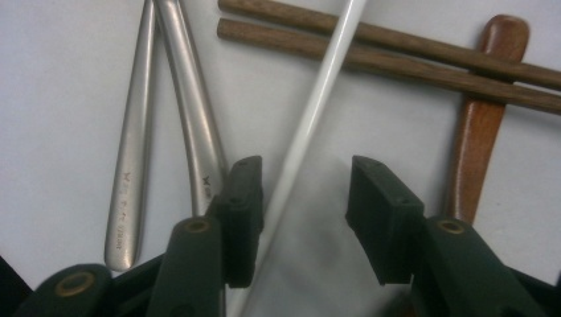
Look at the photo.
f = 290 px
What's the distance from my viewpoint to the white chopstick @ (311, 124) (mm)? Leave out the unit.
=> 115
How much distance separates the camera from the wooden spoon @ (486, 105) (mm)? Leave out the unit.
=> 108
What distance separates the spot at pixel (184, 182) from the wooden spoon @ (486, 105) (mm)? Leave out the unit.
=> 120
I need the actual distance from the brown chopsticks @ (397, 56) to the white chopstick @ (311, 124), not the on-screen one. Answer in mm. Leave out the unit.
=> 41
What is the Euclidean distance between the spot at pixel (53, 37) and the spot at pixel (101, 112) (mm)? Leave out the unit.
=> 38
What's the depth of the brown chopsticks @ (397, 56) in this frame (mm)? Leave out the unit.
=> 108
What is the distance between the camera and the spot at pixel (173, 73) (mm)? Leave out the unit.
=> 110
